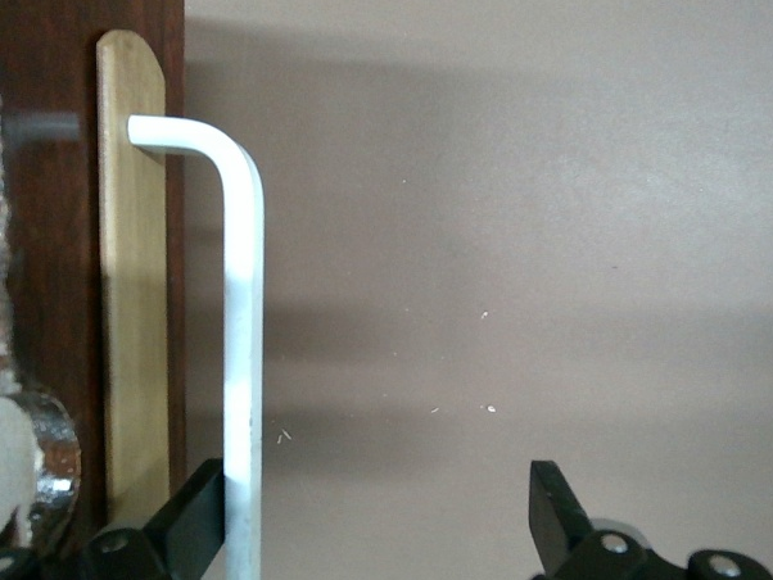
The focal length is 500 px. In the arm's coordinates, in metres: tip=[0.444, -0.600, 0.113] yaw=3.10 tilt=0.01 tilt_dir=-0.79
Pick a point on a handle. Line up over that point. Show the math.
Handle: at (240, 362)
Going straight down, the gripper lands at: (399, 396)
Error right in the picture ≈ -0.034 m
Error up in the picture ≈ 0.050 m
Picture right, in the arm's axes = (cos(yaw), sin(yaw)) = (cos(3.10), sin(3.10)) = (-0.999, 0.042)
Picture up, in the arm's axes = (-sin(yaw), cos(yaw)) = (-0.042, -0.999)
Move = error right × picture right + error up × picture up = -0.034 × (-0.999, 0.042) + 0.050 × (-0.042, -0.999) = (0.032, -0.051) m
Target = tip + move = (0.444, -0.600) + (0.032, -0.051) = (0.476, -0.651) m
Distance to move = √(0.032² + (-0.051)²) = 0.060 m
Lined up before moving (within 0.02 m)? 0.060 ≥ 0.02, so no
